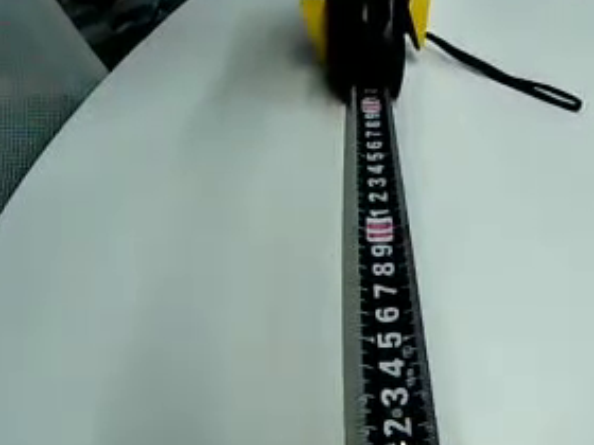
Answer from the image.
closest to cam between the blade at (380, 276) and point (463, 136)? The blade at (380, 276) is closest.
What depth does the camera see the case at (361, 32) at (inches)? Around 9.5 in.
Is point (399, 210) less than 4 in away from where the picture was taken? no
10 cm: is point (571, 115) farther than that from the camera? yes
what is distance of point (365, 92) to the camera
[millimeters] I'd estimate 255 mm.
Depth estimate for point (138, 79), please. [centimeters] Somewhere near 37.6 cm.
